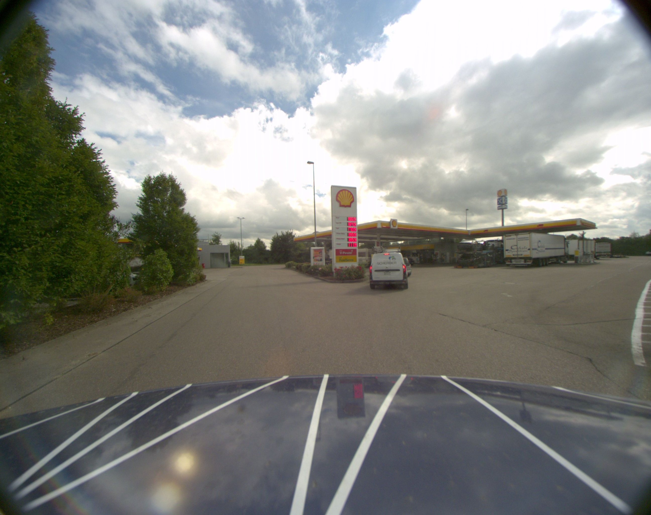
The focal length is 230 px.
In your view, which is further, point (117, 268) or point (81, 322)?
point (117, 268)

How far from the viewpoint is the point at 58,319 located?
567 cm

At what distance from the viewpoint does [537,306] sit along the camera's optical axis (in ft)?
23.9

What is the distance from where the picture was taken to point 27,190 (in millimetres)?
3104

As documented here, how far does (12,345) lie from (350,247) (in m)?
16.0

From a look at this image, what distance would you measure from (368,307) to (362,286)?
6.37 meters

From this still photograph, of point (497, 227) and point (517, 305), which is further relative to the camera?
point (497, 227)

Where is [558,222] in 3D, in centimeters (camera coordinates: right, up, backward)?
(3012, 492, -2976)

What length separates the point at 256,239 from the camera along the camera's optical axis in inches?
2512

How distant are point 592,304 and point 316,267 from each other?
53.8 feet

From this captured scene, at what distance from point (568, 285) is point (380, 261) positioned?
32.4 ft

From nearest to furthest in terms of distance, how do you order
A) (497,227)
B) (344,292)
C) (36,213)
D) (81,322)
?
(36,213)
(81,322)
(344,292)
(497,227)

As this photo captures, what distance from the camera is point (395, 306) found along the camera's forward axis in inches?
311

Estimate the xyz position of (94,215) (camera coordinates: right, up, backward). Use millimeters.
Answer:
(-4685, 895, -4605)

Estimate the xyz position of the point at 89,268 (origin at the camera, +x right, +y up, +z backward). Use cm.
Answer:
(-462, -15, -444)

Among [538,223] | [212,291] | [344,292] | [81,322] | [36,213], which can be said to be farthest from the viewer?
[538,223]

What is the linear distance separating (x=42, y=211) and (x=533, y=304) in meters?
12.0

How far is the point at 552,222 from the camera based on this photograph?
99.1 ft

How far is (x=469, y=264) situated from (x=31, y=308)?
34270 mm

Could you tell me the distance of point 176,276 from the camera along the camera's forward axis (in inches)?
482

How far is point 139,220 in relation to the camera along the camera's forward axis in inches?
415

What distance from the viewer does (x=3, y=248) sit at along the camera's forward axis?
9.61 feet

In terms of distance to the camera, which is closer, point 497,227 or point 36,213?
point 36,213
